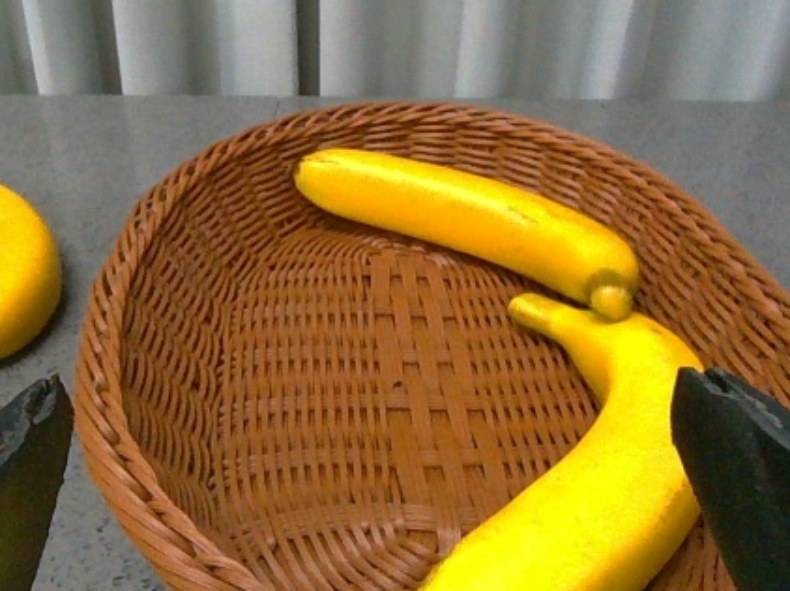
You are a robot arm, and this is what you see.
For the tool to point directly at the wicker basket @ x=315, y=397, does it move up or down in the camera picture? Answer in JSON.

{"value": "down"}

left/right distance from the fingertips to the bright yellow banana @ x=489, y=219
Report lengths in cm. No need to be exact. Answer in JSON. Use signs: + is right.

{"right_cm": 9}

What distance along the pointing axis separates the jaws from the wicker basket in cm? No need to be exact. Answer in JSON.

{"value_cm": 16}

